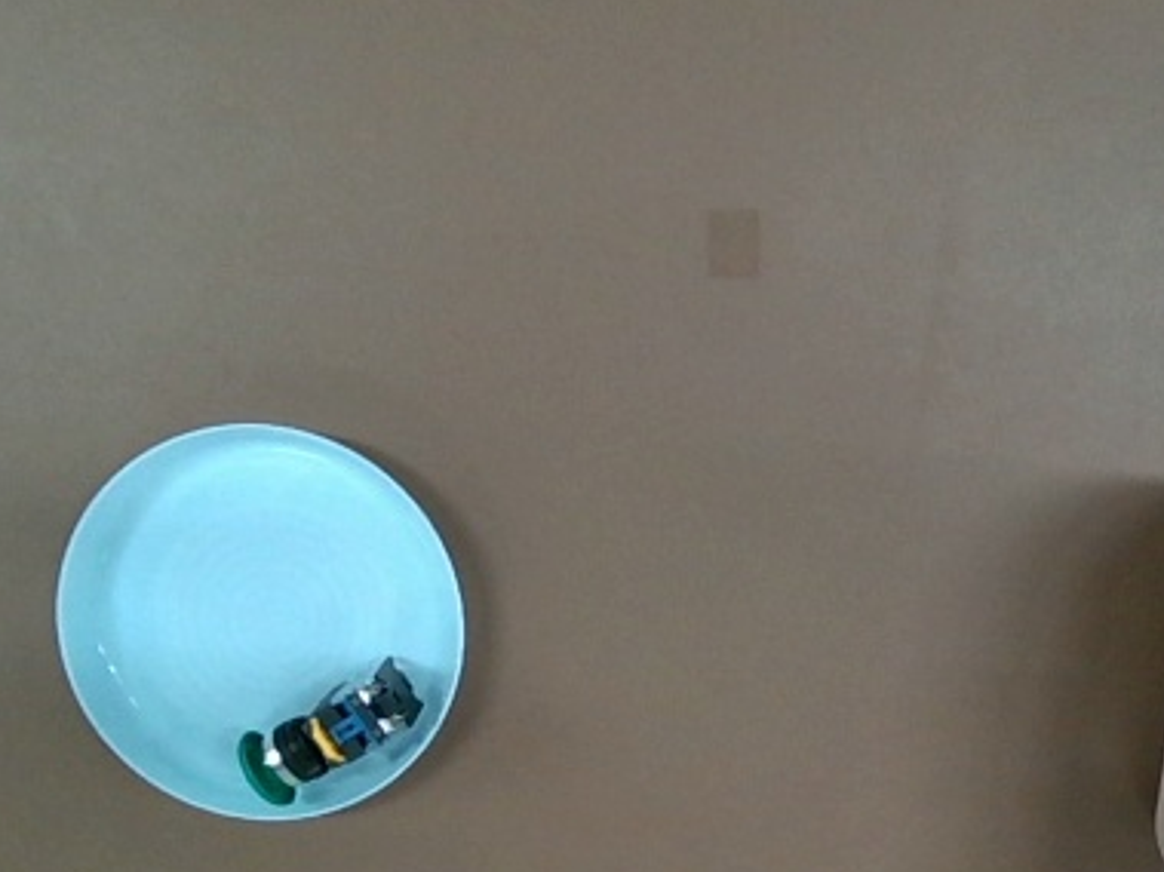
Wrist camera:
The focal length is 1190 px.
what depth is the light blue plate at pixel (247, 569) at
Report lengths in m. About 0.552 m
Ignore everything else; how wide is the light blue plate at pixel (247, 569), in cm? About 18.6 cm
